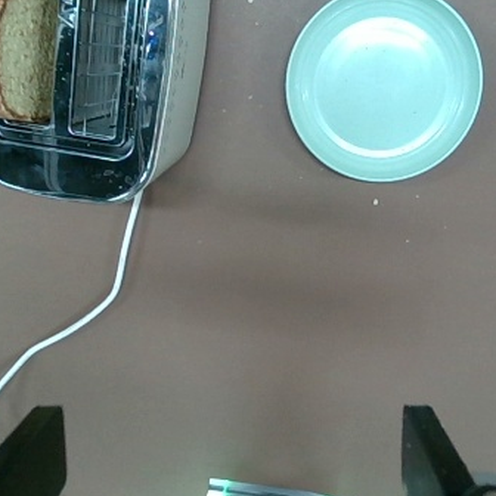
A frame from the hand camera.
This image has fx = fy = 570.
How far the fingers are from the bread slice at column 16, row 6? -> 35.0 cm
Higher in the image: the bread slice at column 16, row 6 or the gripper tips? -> the bread slice at column 16, row 6
